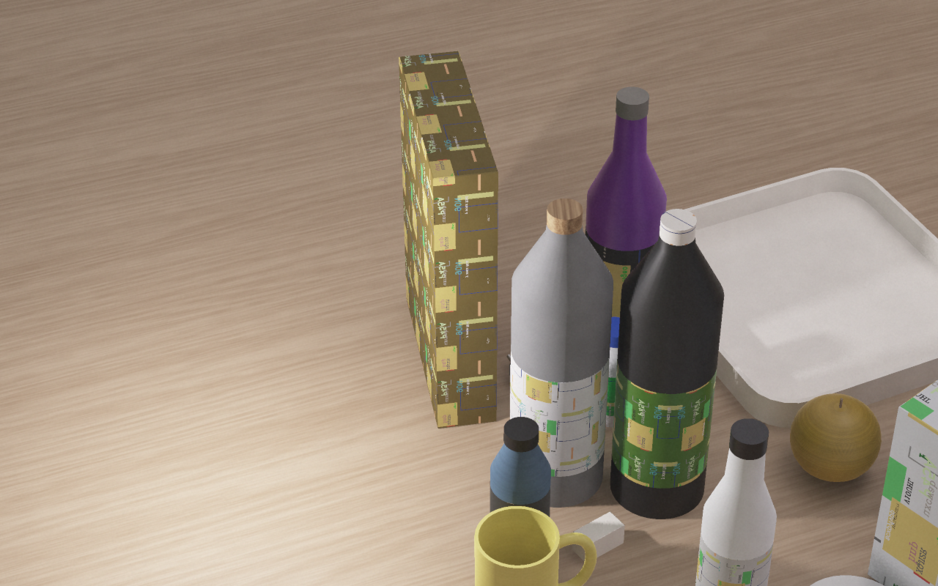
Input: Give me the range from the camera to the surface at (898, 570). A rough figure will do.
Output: 1.7 m
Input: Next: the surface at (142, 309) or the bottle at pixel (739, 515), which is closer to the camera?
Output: the bottle at pixel (739, 515)
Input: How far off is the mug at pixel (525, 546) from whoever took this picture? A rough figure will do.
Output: 1.7 m
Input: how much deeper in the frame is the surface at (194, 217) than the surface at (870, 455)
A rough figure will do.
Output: 0.4 m
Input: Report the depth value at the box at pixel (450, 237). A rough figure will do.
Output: 1.7 m
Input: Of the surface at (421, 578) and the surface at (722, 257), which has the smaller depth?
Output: the surface at (421, 578)
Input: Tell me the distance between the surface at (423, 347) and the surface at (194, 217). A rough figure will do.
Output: 0.4 m
